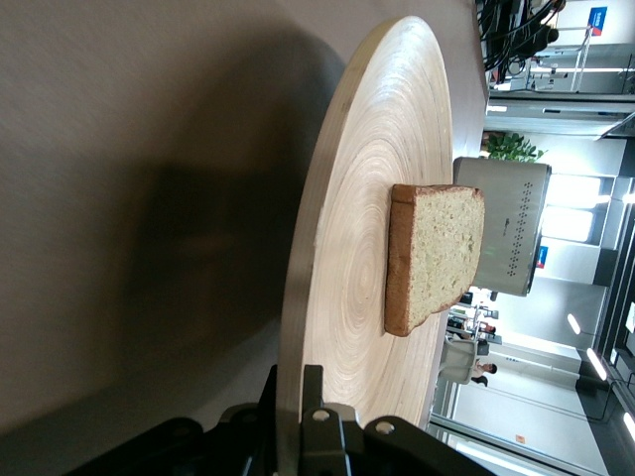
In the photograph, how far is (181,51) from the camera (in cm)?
13.2

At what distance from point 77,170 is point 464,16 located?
70.8 cm

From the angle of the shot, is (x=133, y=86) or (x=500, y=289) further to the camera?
(x=500, y=289)

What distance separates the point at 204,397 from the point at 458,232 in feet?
0.76

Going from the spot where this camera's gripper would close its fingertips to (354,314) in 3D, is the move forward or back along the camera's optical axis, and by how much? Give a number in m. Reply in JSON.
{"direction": "forward", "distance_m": 0.074}

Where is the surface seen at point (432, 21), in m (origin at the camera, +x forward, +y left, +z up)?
(0.438, -0.128, 0.254)

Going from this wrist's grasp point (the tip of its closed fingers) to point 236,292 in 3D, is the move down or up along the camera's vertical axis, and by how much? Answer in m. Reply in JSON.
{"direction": "up", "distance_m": 0.039}

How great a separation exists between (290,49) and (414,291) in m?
0.18

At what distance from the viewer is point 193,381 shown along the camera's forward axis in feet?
0.54

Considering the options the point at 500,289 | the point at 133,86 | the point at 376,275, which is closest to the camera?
the point at 133,86

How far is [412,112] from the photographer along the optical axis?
24.6 cm

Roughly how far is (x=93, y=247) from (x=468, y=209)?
11.07 inches

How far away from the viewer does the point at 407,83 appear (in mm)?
221

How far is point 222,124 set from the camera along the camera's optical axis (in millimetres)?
156

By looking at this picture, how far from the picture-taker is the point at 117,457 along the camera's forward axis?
0.10 meters

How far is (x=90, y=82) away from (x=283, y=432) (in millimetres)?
114

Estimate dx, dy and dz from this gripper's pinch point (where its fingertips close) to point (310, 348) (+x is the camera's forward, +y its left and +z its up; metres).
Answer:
(0.013, -0.005, 0.013)

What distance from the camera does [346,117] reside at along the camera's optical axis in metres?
0.12

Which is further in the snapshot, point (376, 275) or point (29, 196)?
point (376, 275)

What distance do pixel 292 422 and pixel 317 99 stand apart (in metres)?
0.18

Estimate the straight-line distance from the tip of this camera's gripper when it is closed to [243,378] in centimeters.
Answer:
4.4

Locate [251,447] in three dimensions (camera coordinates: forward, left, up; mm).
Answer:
(100, 18, -54)

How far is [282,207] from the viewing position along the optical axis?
206 millimetres

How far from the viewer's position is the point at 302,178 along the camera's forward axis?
8.74 inches

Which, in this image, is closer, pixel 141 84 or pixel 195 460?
pixel 195 460

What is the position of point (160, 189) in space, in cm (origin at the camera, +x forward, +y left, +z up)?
(13.4, 5.6, 1.8)

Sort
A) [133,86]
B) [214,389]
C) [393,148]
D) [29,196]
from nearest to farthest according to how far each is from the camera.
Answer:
[29,196] → [133,86] → [214,389] → [393,148]
